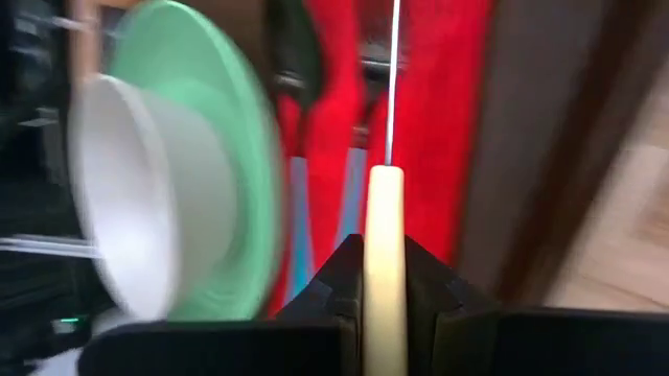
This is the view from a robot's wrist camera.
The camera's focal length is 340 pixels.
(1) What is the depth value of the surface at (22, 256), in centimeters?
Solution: 54.9
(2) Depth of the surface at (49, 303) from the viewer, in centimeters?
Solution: 64.5
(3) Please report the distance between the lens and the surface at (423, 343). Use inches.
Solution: 2.5
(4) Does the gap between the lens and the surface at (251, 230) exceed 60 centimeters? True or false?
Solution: False
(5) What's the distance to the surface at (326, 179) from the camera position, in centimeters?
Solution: 19.5
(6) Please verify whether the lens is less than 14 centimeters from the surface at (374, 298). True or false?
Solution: True
